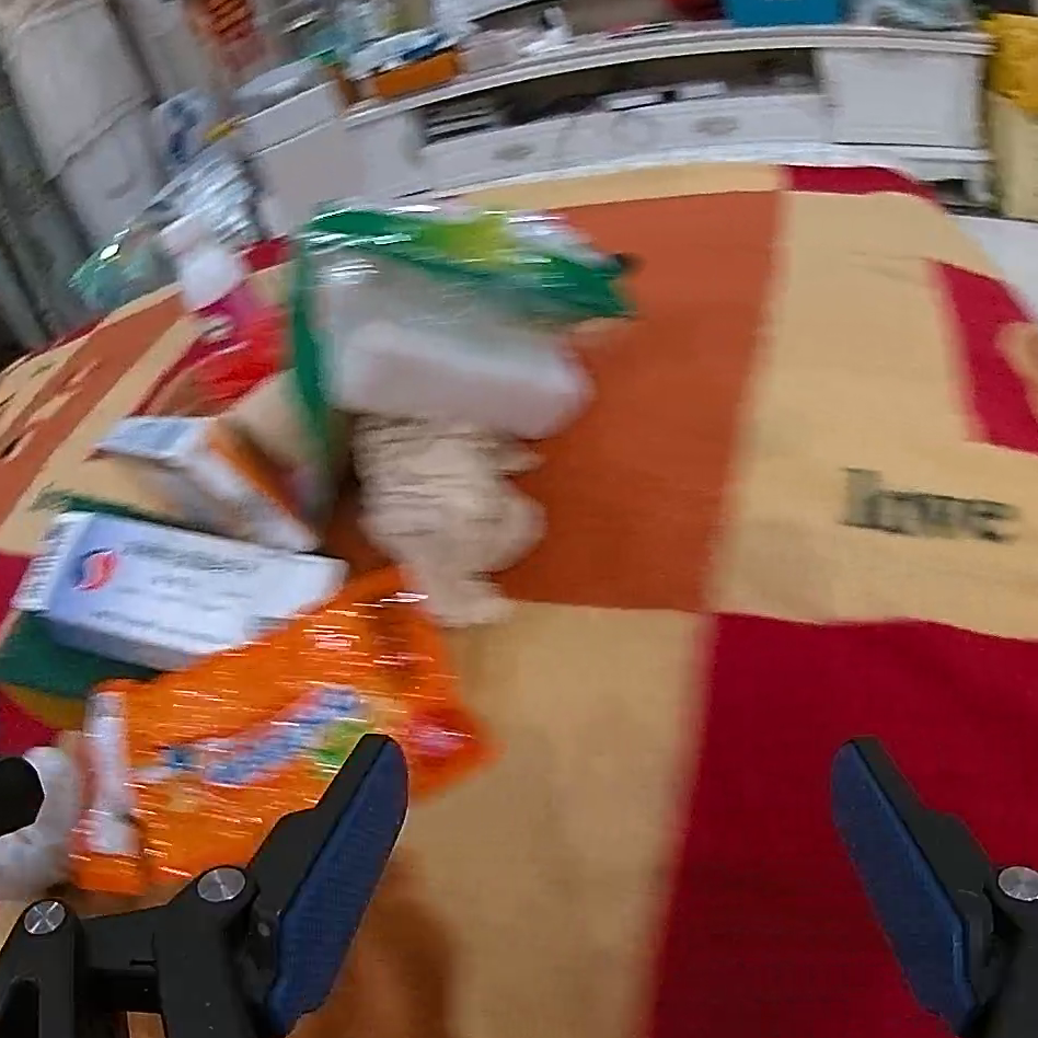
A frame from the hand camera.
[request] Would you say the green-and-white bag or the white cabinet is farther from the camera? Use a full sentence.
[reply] Of the green-and-white bag and the white cabinet, the one with the larger depth is the white cabinet.
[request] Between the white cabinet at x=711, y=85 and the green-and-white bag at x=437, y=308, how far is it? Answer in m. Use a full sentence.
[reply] The vector from the green-and-white bag to the white cabinet has a length of 1.741 meters.
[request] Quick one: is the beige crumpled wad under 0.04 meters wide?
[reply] No.
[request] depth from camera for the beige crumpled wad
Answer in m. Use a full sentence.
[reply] The beige crumpled wad has a depth from the camera of 0.196 meters.
